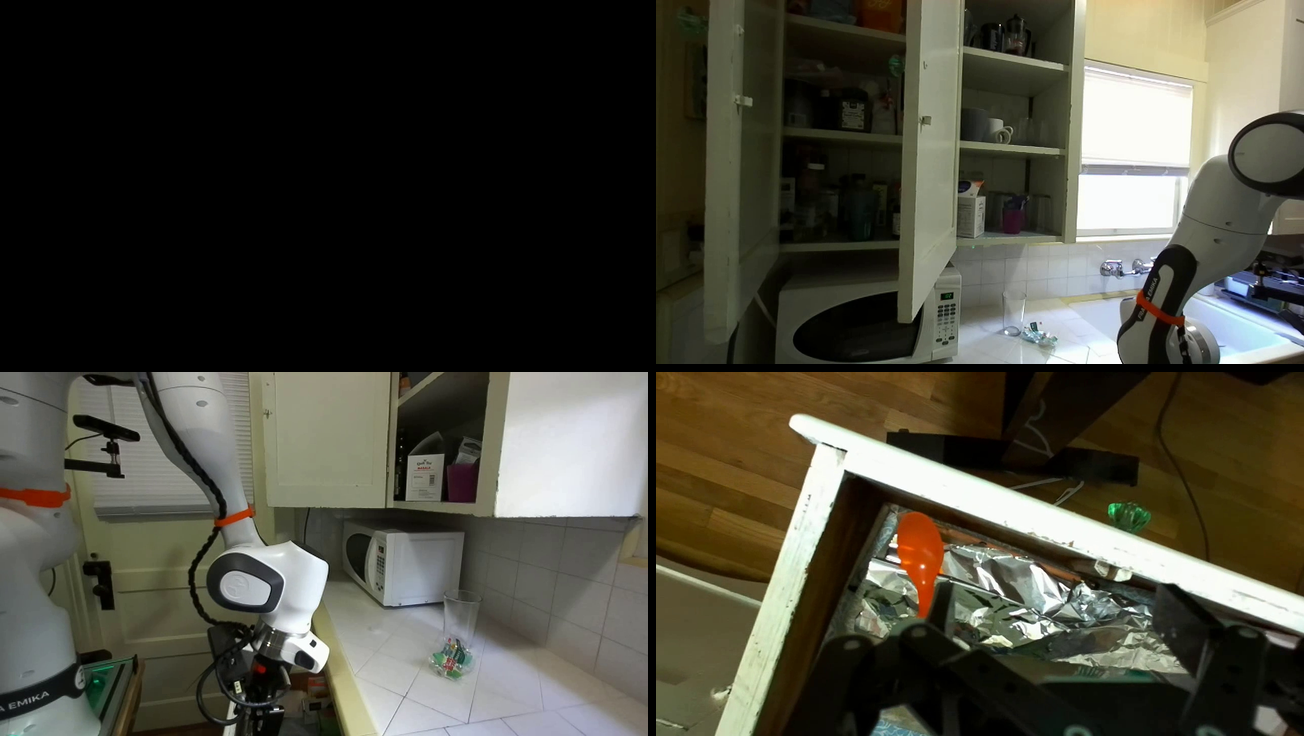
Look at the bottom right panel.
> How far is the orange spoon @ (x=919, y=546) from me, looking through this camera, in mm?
approx. 264 mm
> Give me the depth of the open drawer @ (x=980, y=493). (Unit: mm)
approx. 226 mm
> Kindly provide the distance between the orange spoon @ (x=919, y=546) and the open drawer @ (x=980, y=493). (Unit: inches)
approx. 2.6 in
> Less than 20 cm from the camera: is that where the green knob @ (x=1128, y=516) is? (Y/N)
N
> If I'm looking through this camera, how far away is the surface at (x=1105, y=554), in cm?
approx. 23.7 cm
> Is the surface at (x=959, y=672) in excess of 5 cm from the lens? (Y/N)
Y
